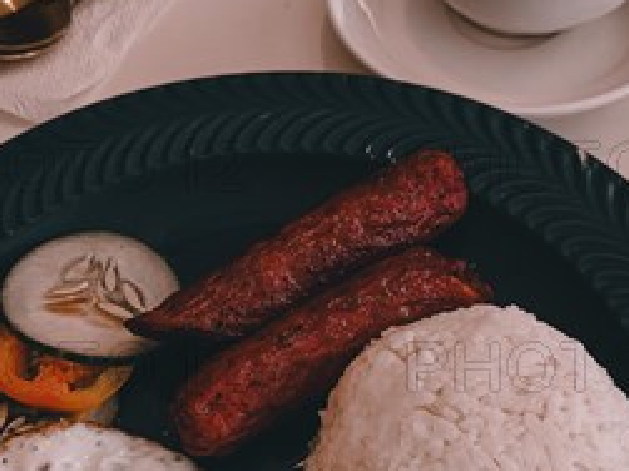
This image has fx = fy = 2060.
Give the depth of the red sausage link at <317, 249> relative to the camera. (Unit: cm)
59.2
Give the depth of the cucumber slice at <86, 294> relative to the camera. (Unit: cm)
59.8
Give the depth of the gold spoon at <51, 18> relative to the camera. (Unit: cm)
66.9
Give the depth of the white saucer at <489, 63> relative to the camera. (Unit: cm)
65.6
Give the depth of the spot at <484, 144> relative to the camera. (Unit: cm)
61.7
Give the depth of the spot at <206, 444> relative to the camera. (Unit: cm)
57.1
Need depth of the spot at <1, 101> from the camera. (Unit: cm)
66.0
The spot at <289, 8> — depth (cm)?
68.6
